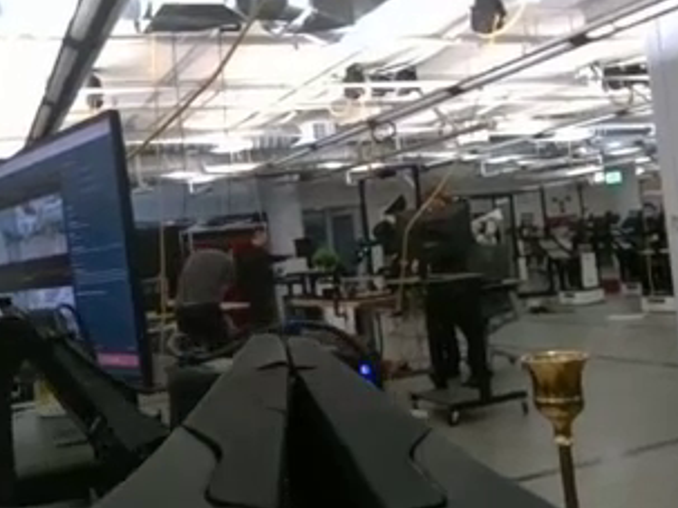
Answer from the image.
Question: How far into the scene is the point at 524,86, counting from the camera?
[A] 8.97 m
[B] 5.73 m
Answer: [B] 5.73 m

Question: Which is nearest the camera out of the point at 198,446 and the point at 493,97?
[A] the point at 198,446
[B] the point at 493,97
Answer: [A] the point at 198,446

Question: Next: depth of the point at 289,204 minus depth of the point at 27,361.
[A] 1.79 m
[B] 2.91 m
[C] 7.66 m
[D] 4.72 m
Answer: [D] 4.72 m

Question: How far does the camera sit from the point at 565,86?
[A] 5.80 m
[B] 23.94 m
[C] 11.79 m
[D] 2.86 m
Answer: [A] 5.80 m

Question: Depth to the point at 327,218, please.
[A] 3.21 m
[B] 5.52 m
Answer: [B] 5.52 m

